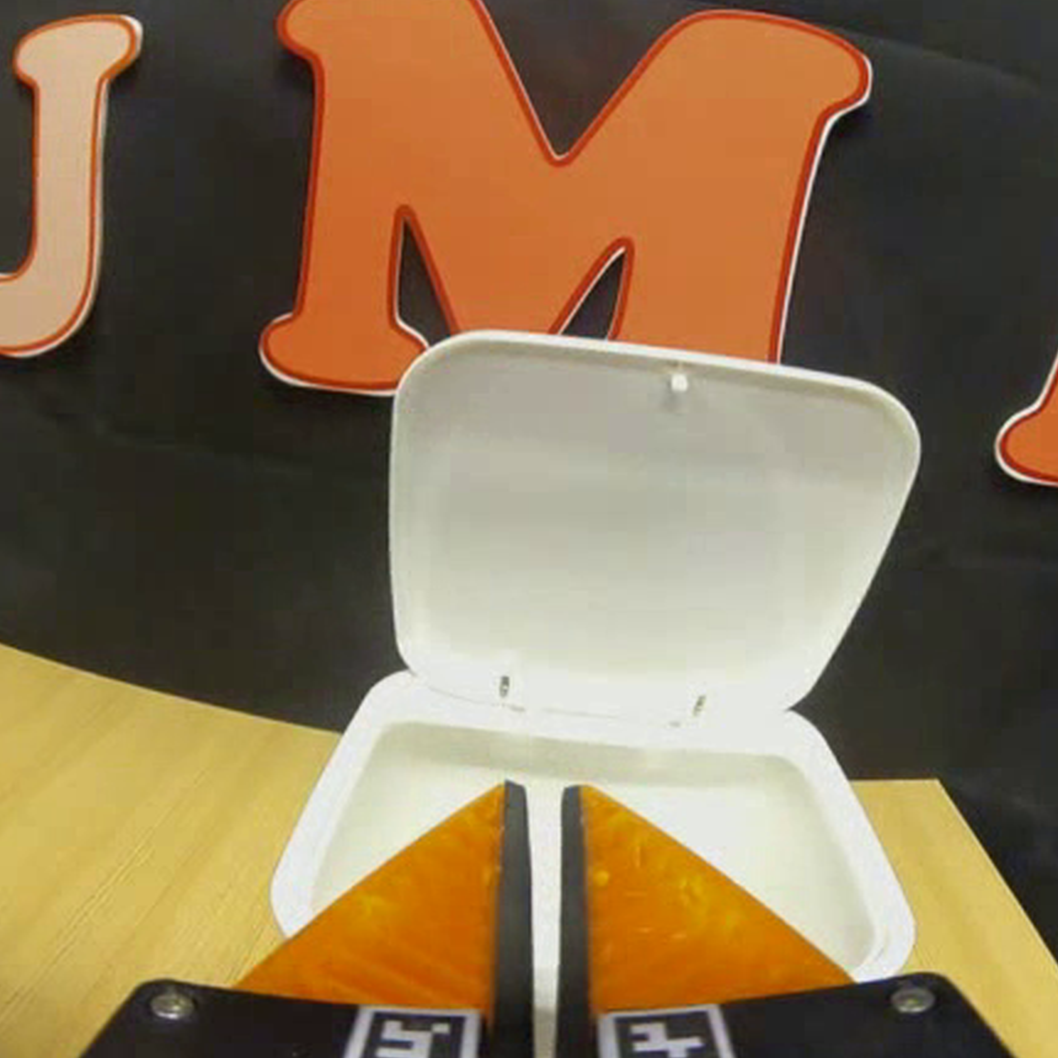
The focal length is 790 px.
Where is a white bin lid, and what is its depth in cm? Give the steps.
Pixel: (643, 490)
Edges: (390, 502), (876, 562)
Apparent size = sqrt((876 - 390)^2 + (562 - 502)^2) = 490 px
Real size: about 18.9 cm
Depth = focal length * real size / apparent size = 790 * 18.9 / 490 = 30.5 cm
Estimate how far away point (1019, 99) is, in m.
0.364
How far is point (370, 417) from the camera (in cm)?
48.4
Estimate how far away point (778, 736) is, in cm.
31.0
